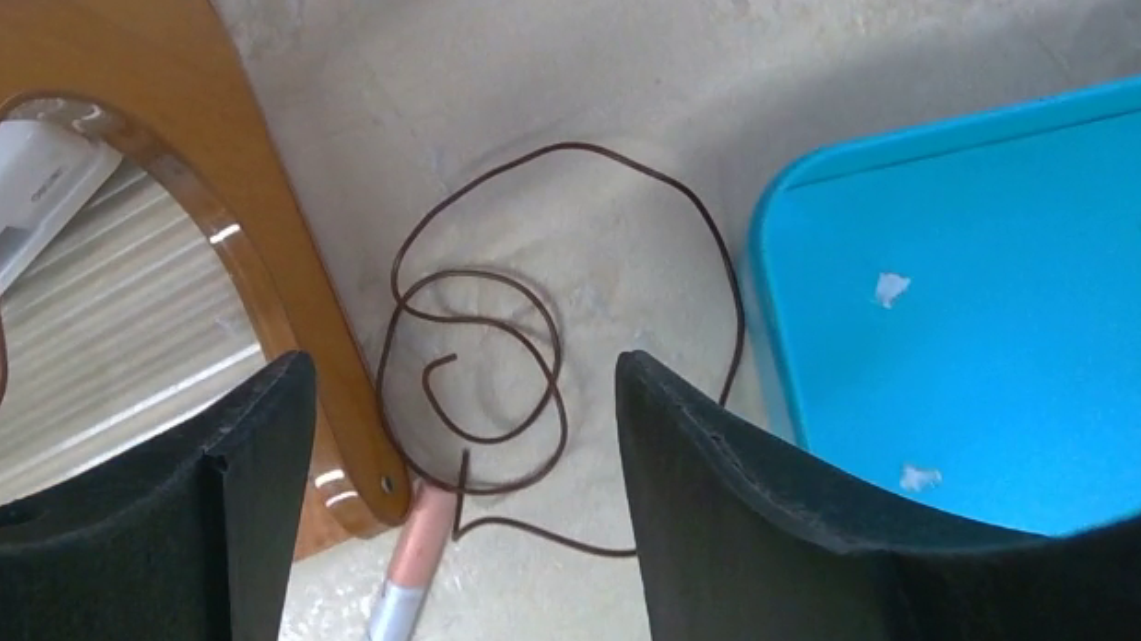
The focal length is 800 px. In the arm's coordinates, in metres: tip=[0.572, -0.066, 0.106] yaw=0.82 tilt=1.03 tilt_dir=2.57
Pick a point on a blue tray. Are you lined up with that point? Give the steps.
Blue tray: at (992, 282)
Where the gripper would land if it went straight down: (553, 369)
Gap right in the picture ≈ 0.116 m
Gap up in the picture ≈ 0.022 m
Picture right, in the arm's axes = (cos(yaw), sin(yaw)) = (cos(0.82), sin(0.82)) = (0.682, 0.731)
Picture up, in the arm's axes = (-sin(yaw), cos(yaw)) = (-0.731, 0.682)
Move = gap right × picture right + gap up × picture up = 0.116 × (0.682, 0.731) + 0.022 × (-0.731, 0.682) = (0.063, 0.100) m
New position = tip + move = (0.572, -0.066) + (0.063, 0.100) = (0.635, 0.034) m
Distance to move = √(0.063² + 0.100²) = 0.118 m
Lined up (within 0.02 m)? 0.118 ≥ 0.02, so no
